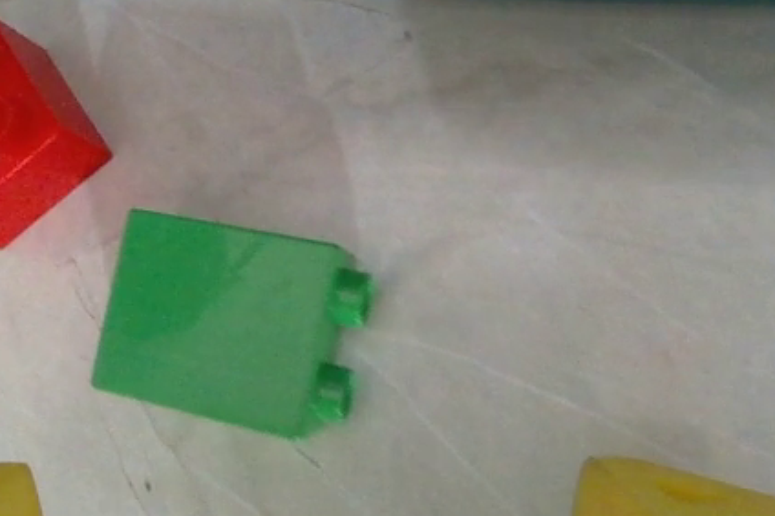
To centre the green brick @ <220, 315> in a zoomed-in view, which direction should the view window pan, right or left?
left
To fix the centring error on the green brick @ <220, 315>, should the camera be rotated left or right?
left
